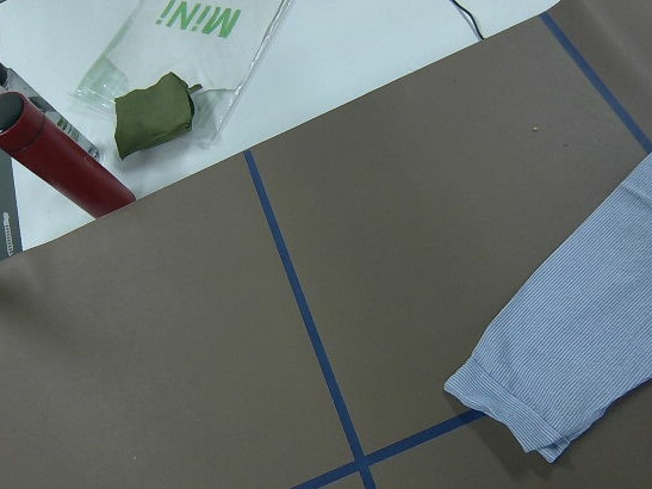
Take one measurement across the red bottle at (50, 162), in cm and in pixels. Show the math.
Real size: about 5.8 cm
Edges: (39, 176), (70, 140)
Size in the image = sqrt((70 - 39)^2 + (176 - 140)^2) = 48 px
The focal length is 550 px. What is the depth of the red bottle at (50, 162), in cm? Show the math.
Depth = focal length * real size / size in the image = 550 * 5.8 / 48 = 66.5 cm
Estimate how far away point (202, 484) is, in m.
0.545
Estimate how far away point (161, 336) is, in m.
0.616
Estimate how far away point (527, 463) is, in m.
0.493
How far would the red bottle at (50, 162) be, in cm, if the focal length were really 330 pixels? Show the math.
Depth = focal length * real size / size in the image = 330 * 5.8 / 48 = 39.9 cm
